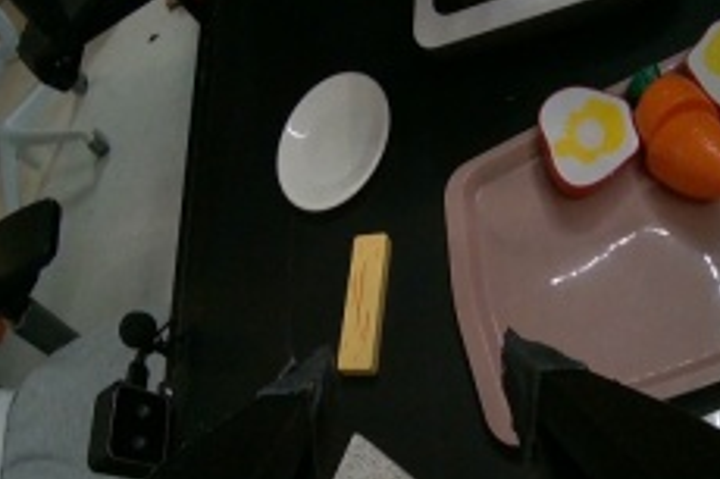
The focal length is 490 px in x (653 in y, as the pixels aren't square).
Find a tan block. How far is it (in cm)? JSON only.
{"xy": [370, 305], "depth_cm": 34.3}
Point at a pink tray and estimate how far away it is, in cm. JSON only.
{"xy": [618, 298], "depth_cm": 28.8}
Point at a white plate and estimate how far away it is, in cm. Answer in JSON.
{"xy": [333, 142], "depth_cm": 41.6}
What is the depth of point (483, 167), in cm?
34.5
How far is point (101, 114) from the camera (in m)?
1.890
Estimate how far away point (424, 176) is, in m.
0.375
